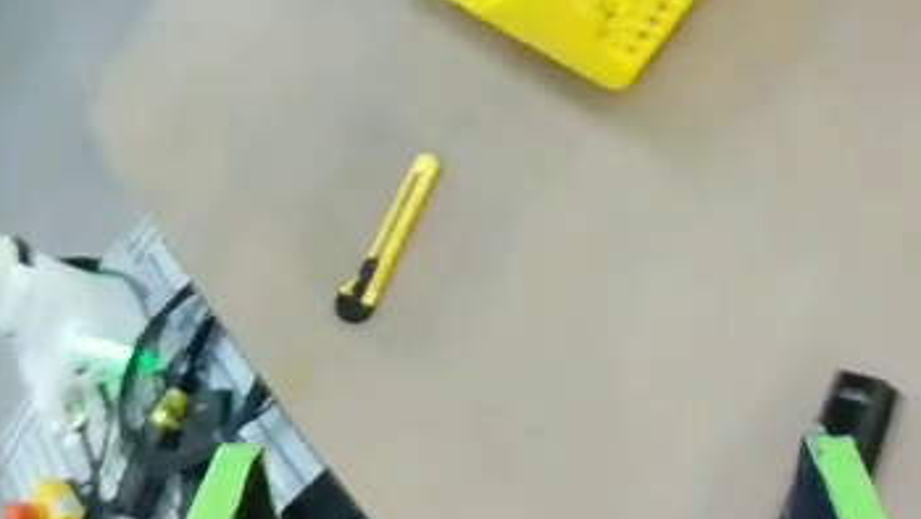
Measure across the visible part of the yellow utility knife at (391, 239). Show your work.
Actual span ~ 14.5 cm
Endpoints: (345, 321), (438, 159)
Span in pixels = sqrt((438 - 345)**2 + (321 - 159)**2) = 187 px
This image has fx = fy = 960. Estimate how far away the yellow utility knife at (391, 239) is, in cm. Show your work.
Depth = focal length * actual span / span in pixels = 960 * 14.5 / 187 = 74.4 cm
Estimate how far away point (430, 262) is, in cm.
71.5
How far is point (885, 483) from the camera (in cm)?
48.0
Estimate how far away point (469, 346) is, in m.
0.663
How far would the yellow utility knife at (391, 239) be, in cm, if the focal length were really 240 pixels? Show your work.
Depth = focal length * actual span / span in pixels = 240 * 14.5 / 187 = 18.6 cm
